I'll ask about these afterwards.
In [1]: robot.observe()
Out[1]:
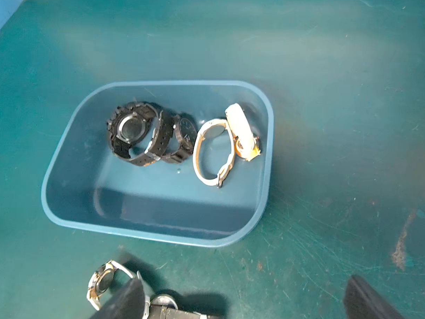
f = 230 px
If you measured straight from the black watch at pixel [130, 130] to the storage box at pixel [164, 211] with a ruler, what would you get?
10.8 cm
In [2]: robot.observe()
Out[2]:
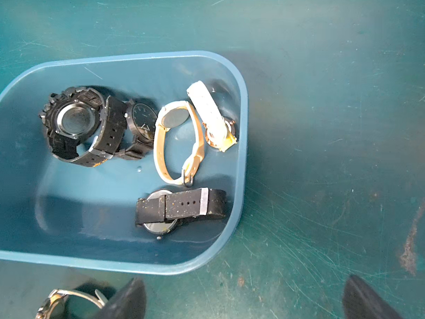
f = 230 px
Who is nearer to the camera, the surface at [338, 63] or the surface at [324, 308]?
the surface at [324, 308]
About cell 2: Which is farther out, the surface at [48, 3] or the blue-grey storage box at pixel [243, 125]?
the surface at [48, 3]
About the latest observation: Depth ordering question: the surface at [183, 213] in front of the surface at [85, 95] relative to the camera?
yep
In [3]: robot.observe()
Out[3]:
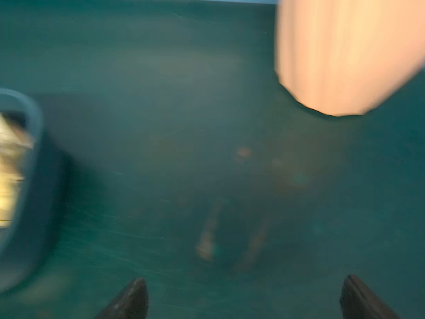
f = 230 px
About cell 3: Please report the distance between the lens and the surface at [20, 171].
21.0 cm
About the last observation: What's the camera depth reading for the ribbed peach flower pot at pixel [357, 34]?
18.4 cm
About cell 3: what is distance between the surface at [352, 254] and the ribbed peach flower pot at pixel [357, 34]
19.1 cm
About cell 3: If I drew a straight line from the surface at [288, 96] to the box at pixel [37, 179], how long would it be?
29.1 cm
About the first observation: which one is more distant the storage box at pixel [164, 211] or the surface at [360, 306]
the storage box at pixel [164, 211]
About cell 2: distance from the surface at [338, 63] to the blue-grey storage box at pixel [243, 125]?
15.0 cm
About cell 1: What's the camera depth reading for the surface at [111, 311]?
7.9 cm
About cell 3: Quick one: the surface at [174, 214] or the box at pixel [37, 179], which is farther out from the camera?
the surface at [174, 214]
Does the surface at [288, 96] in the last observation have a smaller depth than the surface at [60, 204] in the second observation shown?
nope
